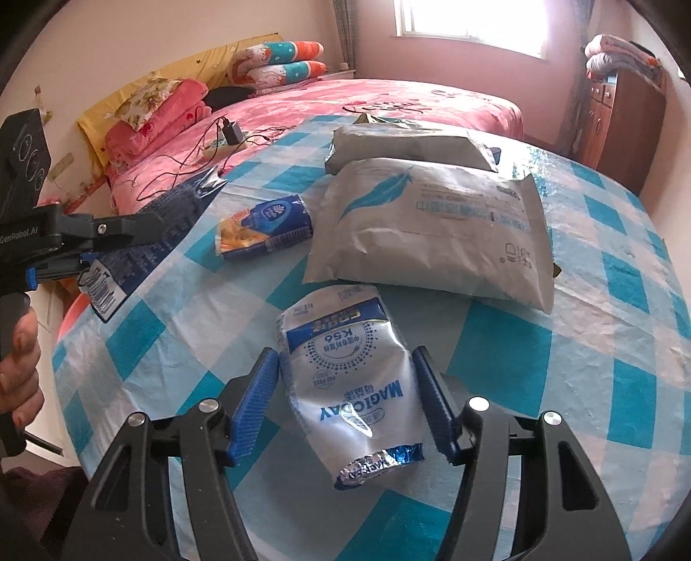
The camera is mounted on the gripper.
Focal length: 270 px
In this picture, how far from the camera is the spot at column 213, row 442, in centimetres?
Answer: 6.0 cm
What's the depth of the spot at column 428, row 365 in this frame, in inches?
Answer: 3.9 in
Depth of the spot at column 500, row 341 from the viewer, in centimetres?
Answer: 12.6 cm
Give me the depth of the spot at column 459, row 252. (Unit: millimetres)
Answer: 121 mm
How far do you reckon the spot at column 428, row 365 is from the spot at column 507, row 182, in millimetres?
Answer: 126 mm
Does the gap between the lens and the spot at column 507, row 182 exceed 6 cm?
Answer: Yes
